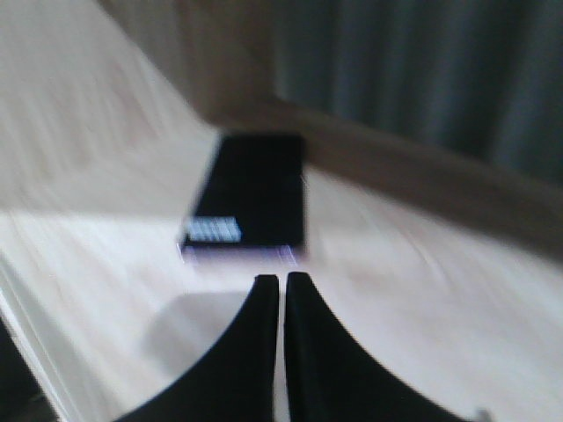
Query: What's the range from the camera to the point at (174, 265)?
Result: Approximately 0.273 m
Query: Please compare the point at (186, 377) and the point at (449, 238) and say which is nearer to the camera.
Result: The point at (186, 377)
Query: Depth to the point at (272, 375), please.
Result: Approximately 0.072 m
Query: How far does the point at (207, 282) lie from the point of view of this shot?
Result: Approximately 0.260 m
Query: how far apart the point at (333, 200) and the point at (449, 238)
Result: Approximately 0.084 m
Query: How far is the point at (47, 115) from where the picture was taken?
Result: Approximately 0.324 m
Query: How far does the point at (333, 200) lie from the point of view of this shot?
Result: Approximately 0.321 m
